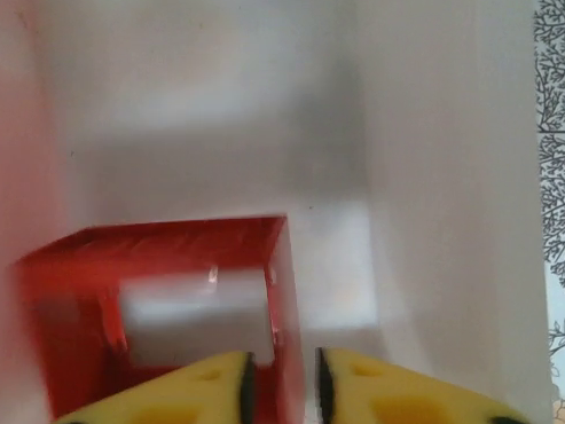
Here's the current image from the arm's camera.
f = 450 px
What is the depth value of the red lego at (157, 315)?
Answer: The depth is 15cm.
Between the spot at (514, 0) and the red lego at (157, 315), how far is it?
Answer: I get 16cm.
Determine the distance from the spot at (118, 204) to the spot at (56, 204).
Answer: Close to 2cm.
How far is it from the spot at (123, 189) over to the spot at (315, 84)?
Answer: About 7cm, straight-line.
